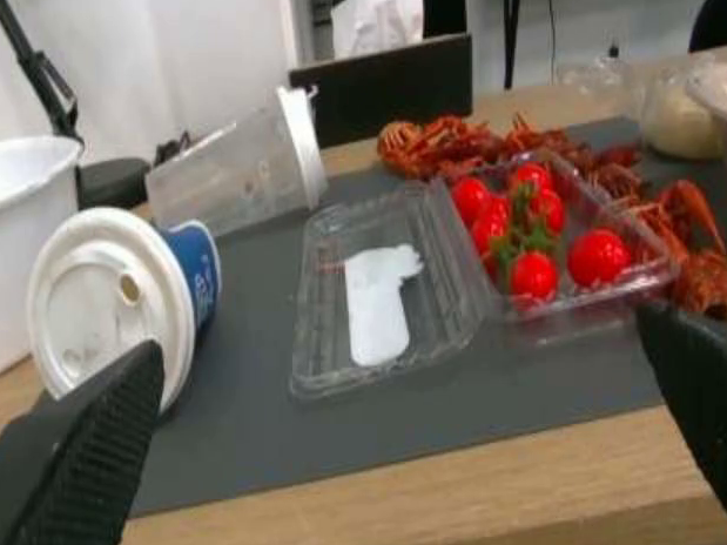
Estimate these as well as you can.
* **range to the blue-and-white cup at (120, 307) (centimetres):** 28.7
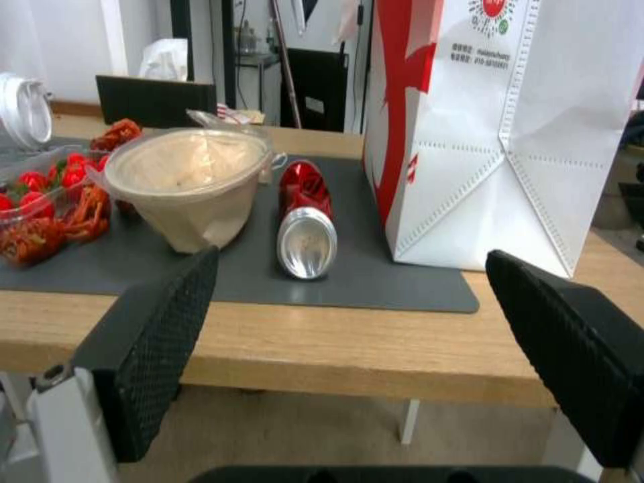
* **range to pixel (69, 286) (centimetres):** 27.7
